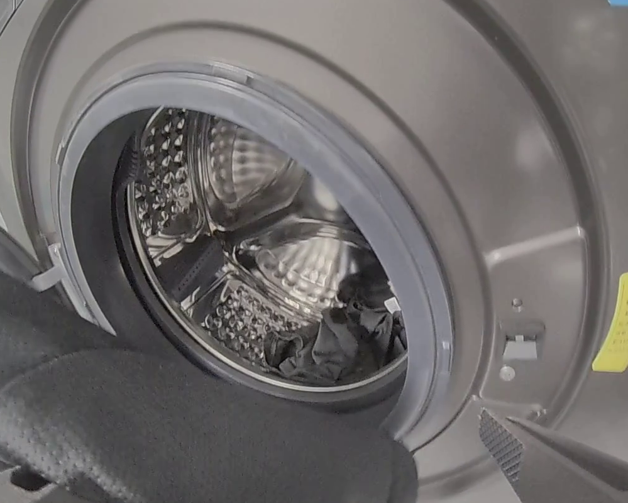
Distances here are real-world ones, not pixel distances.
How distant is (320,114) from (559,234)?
0.11 m

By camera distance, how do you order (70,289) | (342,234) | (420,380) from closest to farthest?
(420,380), (70,289), (342,234)

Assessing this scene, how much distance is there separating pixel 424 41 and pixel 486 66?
2.4 centimetres

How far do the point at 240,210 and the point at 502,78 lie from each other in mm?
481

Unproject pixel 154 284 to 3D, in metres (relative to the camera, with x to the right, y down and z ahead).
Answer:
(-0.180, 0.038, 0.348)

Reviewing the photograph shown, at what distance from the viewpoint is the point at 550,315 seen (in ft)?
0.40

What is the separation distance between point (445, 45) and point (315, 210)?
38.3 centimetres

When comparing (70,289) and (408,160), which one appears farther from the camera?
(70,289)

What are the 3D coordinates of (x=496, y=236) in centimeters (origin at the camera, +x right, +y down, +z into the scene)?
(7.4, -0.6, 12.1)

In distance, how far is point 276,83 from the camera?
124 millimetres

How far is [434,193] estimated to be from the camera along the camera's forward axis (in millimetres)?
124

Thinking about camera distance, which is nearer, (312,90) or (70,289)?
(312,90)

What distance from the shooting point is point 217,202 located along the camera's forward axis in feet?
1.80

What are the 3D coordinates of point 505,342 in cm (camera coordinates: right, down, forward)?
(9.0, 4.3, 13.8)

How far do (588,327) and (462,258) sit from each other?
67 mm

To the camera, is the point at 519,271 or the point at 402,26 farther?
the point at 519,271

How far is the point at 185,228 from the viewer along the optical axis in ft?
1.78

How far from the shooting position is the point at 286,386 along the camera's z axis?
0.34m

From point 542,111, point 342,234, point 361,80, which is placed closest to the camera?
point 542,111

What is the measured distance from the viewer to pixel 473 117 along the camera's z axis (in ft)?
0.34

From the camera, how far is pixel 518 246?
0.388ft

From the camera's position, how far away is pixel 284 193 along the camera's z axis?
483 millimetres

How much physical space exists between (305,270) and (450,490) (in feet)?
1.33
